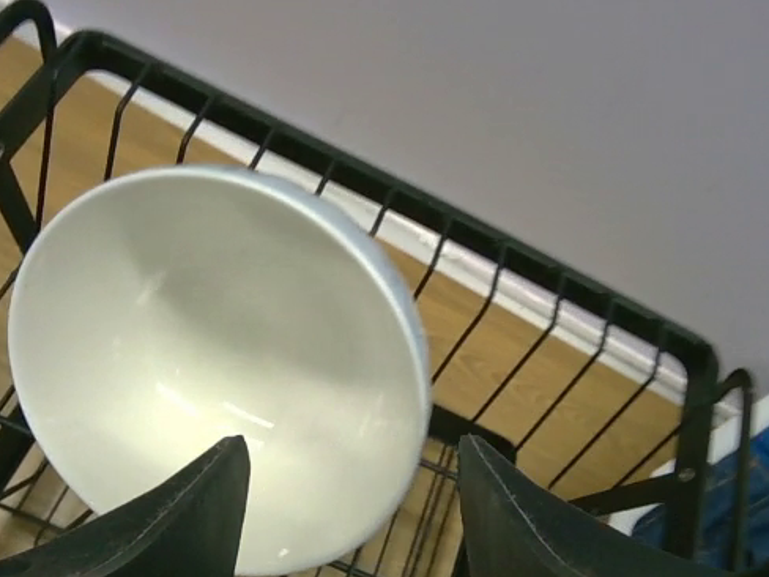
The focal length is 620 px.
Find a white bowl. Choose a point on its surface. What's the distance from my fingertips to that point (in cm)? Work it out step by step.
Where the fingertips would meet: pixel (350, 451), depth: about 14.9 cm
White bowl: pixel (199, 306), depth: about 19.0 cm
Ahead = object depth - fingertip depth = 19.0 - 14.9 = 4.1 cm
Right of the fingertips: about -4.8 cm
Down from the fingertips: about -3.9 cm
Distance = sqrt(ahead^2 + right^2 + down^2) = sqrt(4.1^2 + (-4.8)^2 + (-3.9)^2) = 7.4 cm
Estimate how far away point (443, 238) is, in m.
0.232
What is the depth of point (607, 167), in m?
0.414
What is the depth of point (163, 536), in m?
0.092
